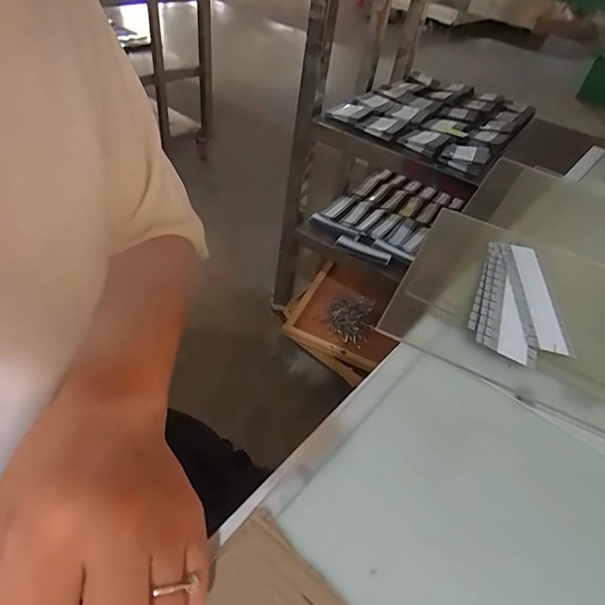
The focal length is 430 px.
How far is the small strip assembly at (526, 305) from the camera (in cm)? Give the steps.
Edge pixels: (520, 245), (520, 365)
Actual size ≈ 9.6 cm
Size in pixels = 365 - 245 = 120 px
Distance = focal length × actual size / size in pixels = 430 × 9.6 / 120 = 34.4 cm
